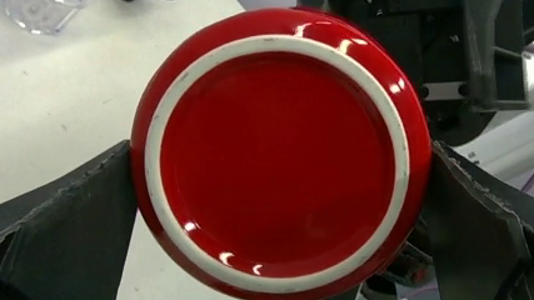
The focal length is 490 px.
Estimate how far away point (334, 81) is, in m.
0.126
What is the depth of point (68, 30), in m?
0.528
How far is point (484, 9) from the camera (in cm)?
20.5
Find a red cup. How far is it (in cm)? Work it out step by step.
Pixel: (282, 143)
Edges: (131, 156), (430, 156)
Size in pixels = 430 - 131 = 299 px
Physical size: about 7.9 cm
Distance = focal length * physical size / size in pixels = 490 * 7.9 / 299 = 12.9 cm
